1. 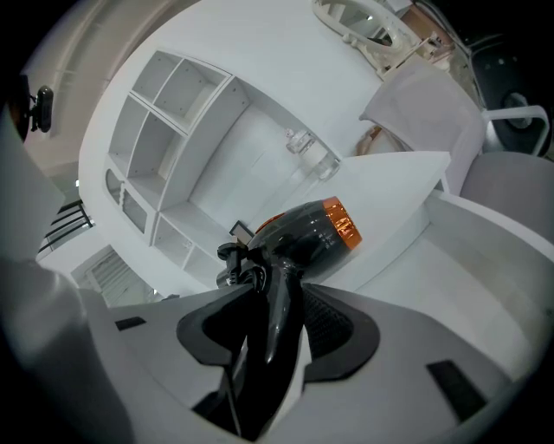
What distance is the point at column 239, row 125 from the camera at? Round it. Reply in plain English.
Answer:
The camera is 0.59 metres from the point at column 239, row 125.
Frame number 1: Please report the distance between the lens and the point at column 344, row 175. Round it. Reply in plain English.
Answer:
About 0.33 metres from the camera.
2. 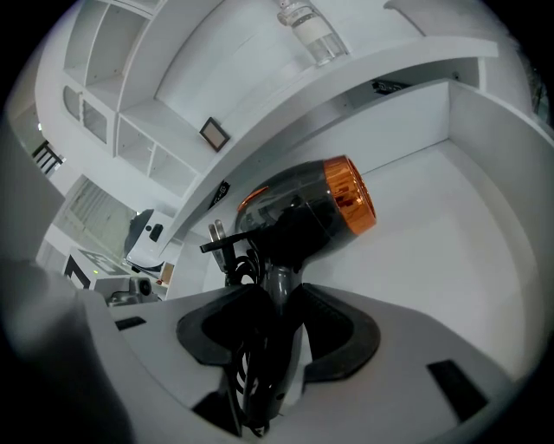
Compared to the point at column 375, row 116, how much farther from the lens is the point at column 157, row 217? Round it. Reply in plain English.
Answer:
Close to 0.84 metres.
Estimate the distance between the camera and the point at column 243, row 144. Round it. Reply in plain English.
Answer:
That's 0.09 metres.
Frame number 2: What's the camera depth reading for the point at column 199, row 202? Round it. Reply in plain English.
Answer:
That's 0.15 metres.
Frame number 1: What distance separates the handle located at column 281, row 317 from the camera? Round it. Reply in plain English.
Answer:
About 0.09 metres.
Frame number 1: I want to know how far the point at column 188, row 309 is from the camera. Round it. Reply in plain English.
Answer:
It's 0.05 metres away.
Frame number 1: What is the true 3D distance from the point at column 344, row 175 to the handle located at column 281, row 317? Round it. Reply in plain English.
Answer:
roughly 0.36 metres
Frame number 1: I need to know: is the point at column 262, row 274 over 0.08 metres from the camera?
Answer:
yep
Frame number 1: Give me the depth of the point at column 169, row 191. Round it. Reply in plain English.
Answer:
I'd estimate 0.52 metres.
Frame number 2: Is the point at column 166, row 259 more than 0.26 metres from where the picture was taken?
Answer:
yep
